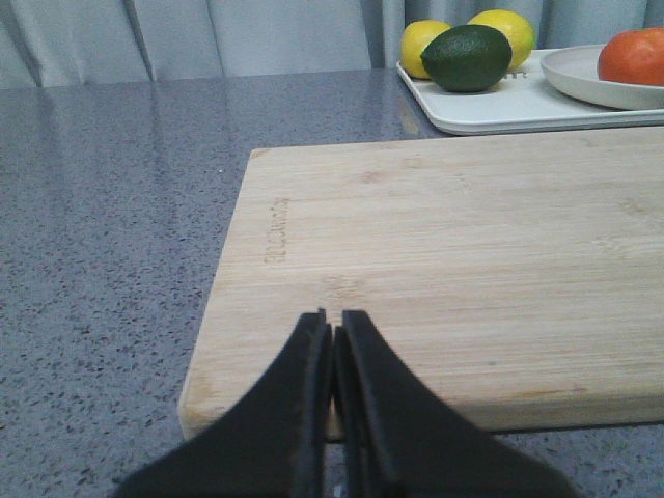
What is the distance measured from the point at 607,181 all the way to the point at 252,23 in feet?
1.462

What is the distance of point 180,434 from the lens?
17.2 cm

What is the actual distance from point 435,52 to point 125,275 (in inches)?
14.18

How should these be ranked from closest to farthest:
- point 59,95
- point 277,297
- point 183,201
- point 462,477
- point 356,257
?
point 462,477, point 277,297, point 356,257, point 183,201, point 59,95

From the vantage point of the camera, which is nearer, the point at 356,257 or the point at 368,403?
the point at 368,403

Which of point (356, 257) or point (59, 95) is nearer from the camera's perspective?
point (356, 257)

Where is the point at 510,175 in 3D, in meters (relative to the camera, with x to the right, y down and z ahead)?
(0.106, -0.031, 0.304)

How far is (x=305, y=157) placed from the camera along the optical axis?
1.123 feet

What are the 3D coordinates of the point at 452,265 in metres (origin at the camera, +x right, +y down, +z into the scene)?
(0.053, 0.016, 0.223)

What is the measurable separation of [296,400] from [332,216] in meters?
0.192

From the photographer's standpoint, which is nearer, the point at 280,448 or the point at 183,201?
the point at 280,448

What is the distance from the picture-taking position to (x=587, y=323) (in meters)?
0.188

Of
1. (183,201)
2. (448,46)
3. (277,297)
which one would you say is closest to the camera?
(277,297)

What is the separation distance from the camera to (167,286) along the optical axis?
0.246 m

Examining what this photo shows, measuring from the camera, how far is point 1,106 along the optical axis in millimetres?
542

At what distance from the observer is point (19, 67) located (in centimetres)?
60.2

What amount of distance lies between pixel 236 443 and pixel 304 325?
0.153ft

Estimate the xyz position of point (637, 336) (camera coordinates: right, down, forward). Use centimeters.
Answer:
(10.7, 3.8, 18.1)

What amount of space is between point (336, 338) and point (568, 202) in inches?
7.86

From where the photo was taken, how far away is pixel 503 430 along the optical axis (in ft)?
0.541

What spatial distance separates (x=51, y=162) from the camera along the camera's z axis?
398mm

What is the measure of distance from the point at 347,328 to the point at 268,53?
56.1 cm

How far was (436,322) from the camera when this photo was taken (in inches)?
7.50
